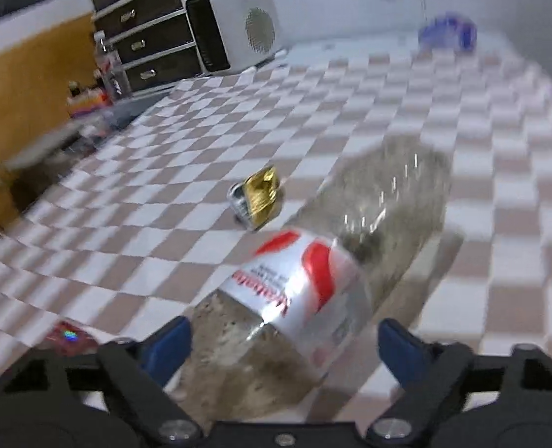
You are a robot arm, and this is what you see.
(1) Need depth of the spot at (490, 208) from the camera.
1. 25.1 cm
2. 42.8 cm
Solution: 1
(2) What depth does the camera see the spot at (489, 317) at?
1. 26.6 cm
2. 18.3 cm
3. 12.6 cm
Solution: 2
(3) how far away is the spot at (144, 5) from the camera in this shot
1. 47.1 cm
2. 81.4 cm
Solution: 2
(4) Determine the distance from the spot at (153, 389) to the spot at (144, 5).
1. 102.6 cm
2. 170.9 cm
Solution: 1
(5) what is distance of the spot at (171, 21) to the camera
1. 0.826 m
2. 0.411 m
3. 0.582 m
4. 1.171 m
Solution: 1
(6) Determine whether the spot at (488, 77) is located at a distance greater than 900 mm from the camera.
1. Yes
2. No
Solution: 2
